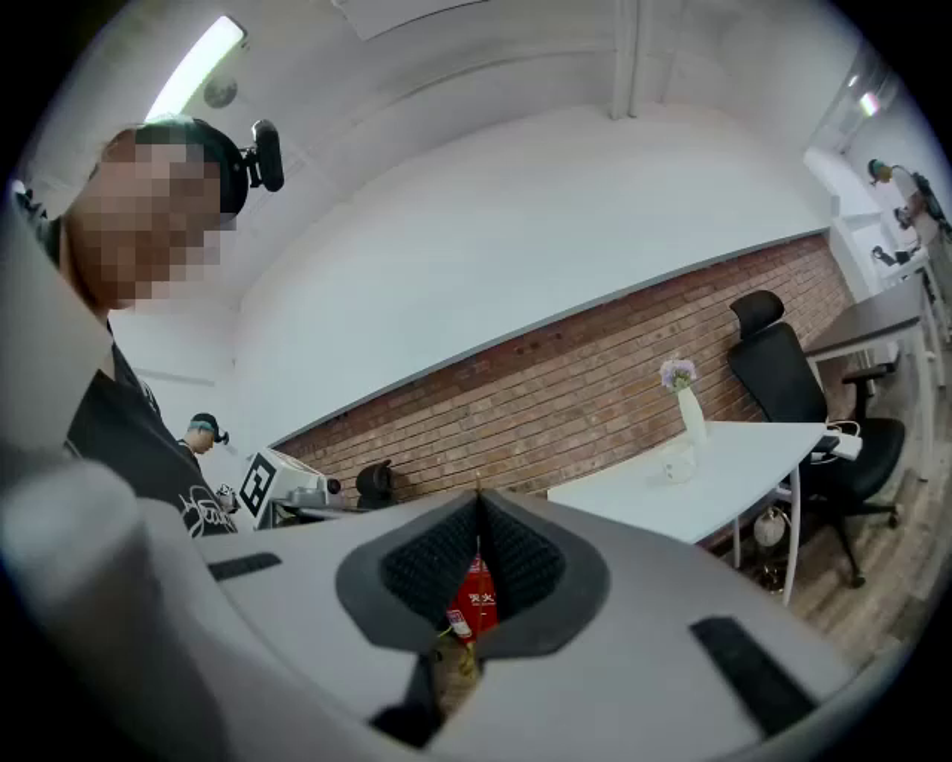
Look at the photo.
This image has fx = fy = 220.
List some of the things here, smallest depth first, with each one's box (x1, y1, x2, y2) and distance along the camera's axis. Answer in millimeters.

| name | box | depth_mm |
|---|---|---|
| purple flower | [660, 359, 698, 391] | 645 |
| black office chair | [356, 460, 396, 509] | 932 |

